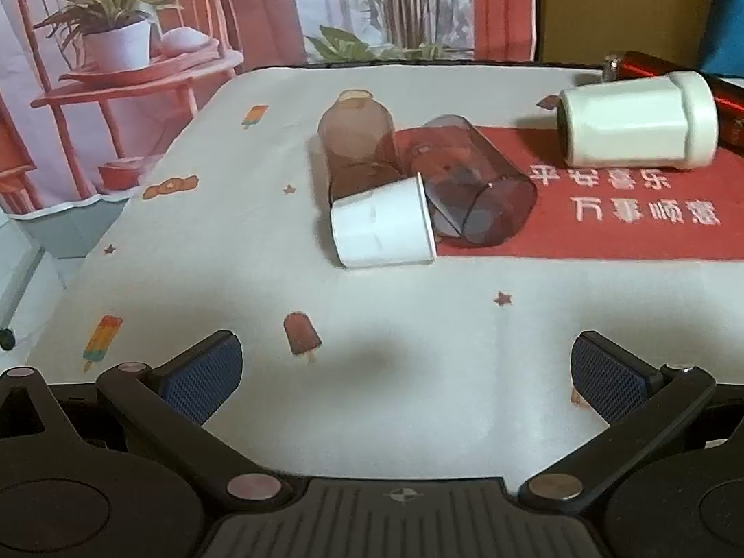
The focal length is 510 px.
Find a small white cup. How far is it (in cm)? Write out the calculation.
Location: (379, 227)
Opposite edges: (333, 238), (430, 217)
Span in the image = √((430 - 333)² + (238 - 217)²) = 99 px
True span ≈ 6.8 cm
Distance from the camera = focal length × true span / span in the image = 510 × 6.8 / 99 = 35.0 cm
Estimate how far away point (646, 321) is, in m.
0.322
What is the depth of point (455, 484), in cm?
6.0
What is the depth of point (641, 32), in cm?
65.8
